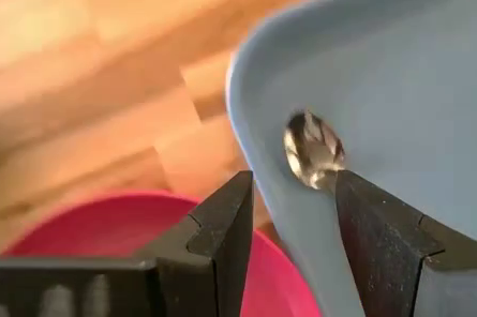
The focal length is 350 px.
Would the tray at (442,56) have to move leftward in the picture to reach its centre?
yes
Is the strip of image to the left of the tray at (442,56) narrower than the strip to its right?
no
